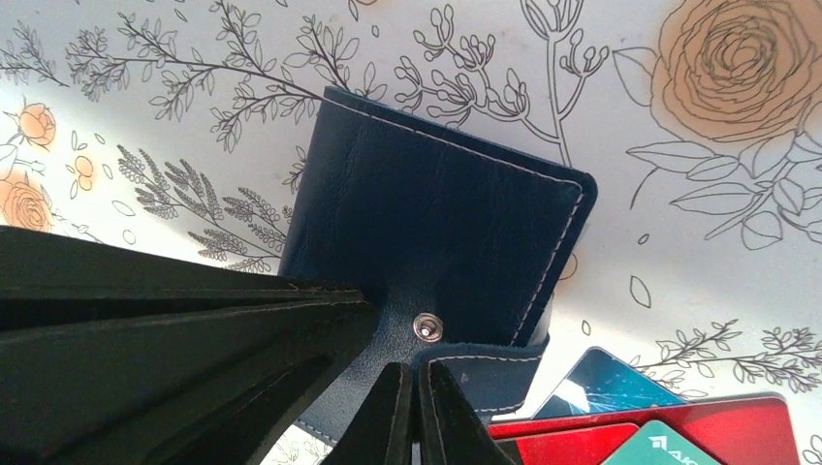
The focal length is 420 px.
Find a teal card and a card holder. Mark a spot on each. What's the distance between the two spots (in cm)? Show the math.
Teal card: at (657, 446), depth: about 11.8 cm
Card holder: at (437, 220), depth: about 10.6 cm
Difference across the image: about 9.0 cm
Depth difference = 11.8 - 10.6 = 1.2 cm
Total distance = sqrt(difference across the image^2 + depth difference^2) = sqrt(9.0^2 + 1.2^2) = 9.1 cm
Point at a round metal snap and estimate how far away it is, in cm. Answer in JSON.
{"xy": [426, 322], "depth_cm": 11.3}
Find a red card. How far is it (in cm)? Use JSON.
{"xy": [741, 430], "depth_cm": 11.3}
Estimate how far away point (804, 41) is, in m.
0.092
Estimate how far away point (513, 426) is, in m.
0.132
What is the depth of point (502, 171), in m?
0.098
